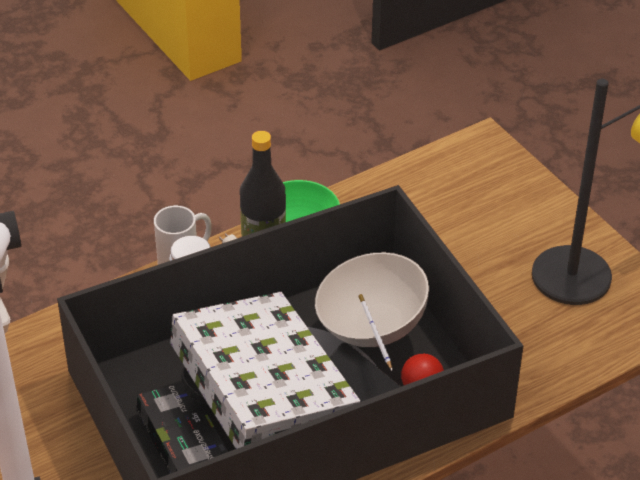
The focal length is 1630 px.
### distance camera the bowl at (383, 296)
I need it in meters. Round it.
In camera coordinates, the bowl at (383, 296) has a depth of 2.7 m.

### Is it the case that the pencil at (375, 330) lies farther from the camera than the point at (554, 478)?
no

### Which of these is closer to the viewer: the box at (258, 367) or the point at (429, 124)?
The box at (258, 367) and the point at (429, 124) differ in depth, and the closer of them is the box at (258, 367).

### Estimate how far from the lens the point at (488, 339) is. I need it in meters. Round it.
The depth at the point at (488, 339) is 2.5 m.

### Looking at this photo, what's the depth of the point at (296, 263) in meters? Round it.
The point at (296, 263) is at a depth of 2.7 m.

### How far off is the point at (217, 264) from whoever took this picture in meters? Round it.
Seen from the camera, the point at (217, 264) lies at a depth of 2.6 m.

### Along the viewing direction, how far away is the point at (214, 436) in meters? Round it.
The point at (214, 436) has a depth from the camera of 2.5 m.

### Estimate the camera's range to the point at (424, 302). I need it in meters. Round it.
The estimated depth of the point at (424, 302) from the camera is 2.6 m.

